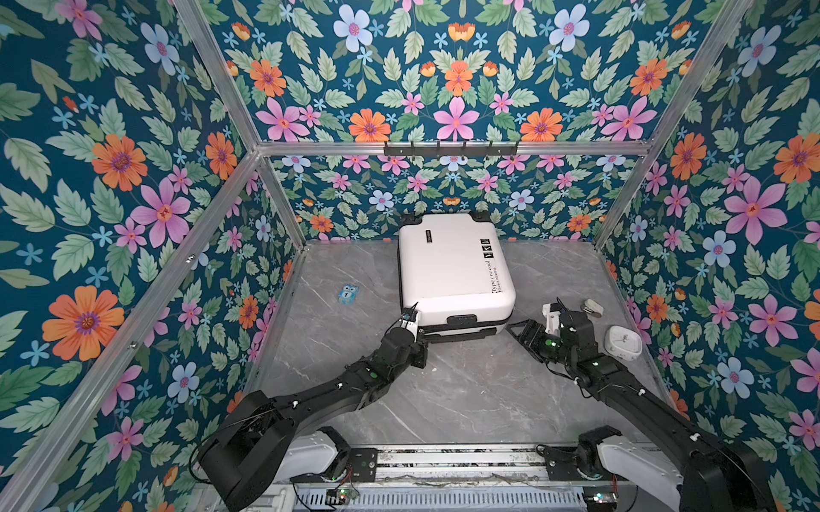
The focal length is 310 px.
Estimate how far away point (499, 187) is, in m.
1.082
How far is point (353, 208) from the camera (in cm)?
113.3
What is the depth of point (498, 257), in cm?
91.7
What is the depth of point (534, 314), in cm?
101.6
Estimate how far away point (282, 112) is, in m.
0.872
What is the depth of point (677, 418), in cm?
48.1
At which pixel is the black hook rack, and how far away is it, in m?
(411, 150), 0.929 m
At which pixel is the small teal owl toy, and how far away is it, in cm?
(348, 294), 104.9 cm
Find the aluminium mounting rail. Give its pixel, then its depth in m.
(394, 464), 0.765 m
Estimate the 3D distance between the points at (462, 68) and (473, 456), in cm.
96.5
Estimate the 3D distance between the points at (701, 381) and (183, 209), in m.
1.331
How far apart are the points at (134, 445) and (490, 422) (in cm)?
75.1
